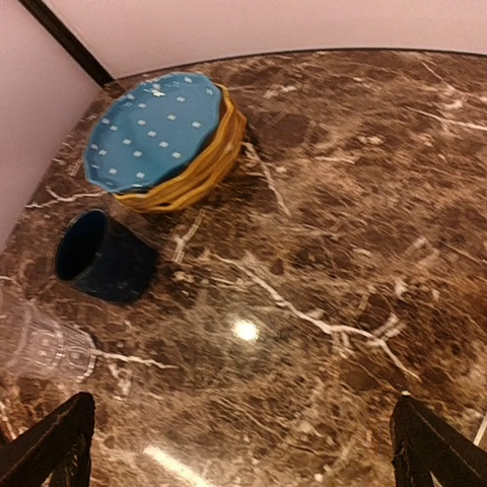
Where's the blue dotted plate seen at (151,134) relative to the claw, left or right?
left
Distance the end effector must still advance to draw level with the blue dotted plate (centimetres)? No need to be exact.
37
